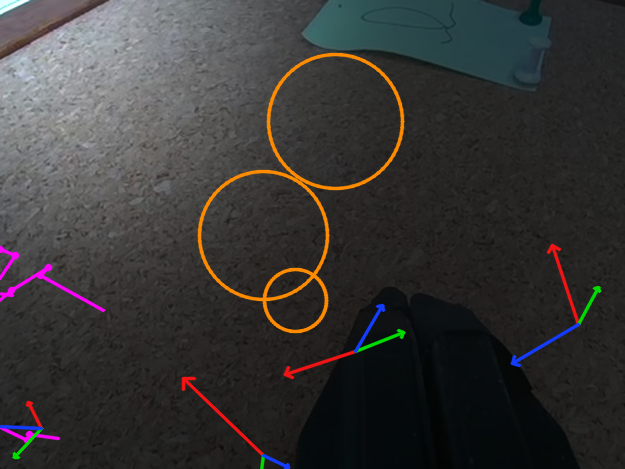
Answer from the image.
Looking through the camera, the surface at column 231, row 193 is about 130 millimetres away.
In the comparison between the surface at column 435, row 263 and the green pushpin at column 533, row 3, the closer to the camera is the surface at column 435, row 263.
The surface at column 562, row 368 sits 96 millimetres from the camera.
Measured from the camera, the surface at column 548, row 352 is 98 millimetres away.
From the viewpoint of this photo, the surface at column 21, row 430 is 92 millimetres away.
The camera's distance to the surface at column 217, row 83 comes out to 161 millimetres.
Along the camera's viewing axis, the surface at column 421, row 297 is 103 millimetres out.
